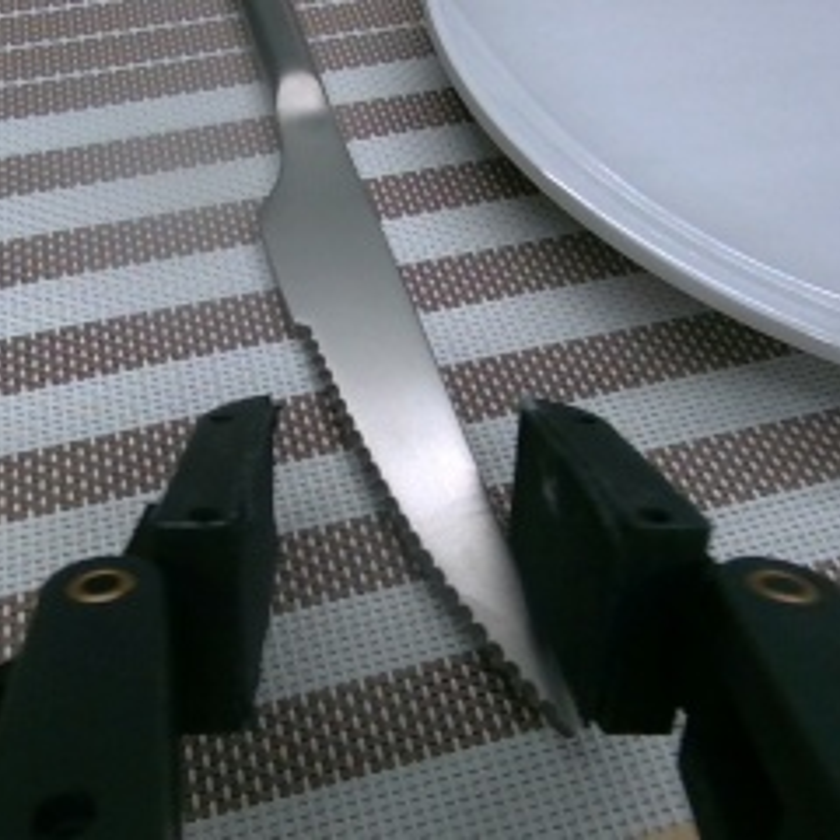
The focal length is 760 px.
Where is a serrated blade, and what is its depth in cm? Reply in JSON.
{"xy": [351, 306], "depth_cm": 12.7}
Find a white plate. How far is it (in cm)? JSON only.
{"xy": [803, 148], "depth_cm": 14.6}
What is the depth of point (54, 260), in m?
0.137
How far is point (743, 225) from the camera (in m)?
0.135
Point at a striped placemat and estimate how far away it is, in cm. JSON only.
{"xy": [26, 309], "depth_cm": 13.2}
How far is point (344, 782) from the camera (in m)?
0.096
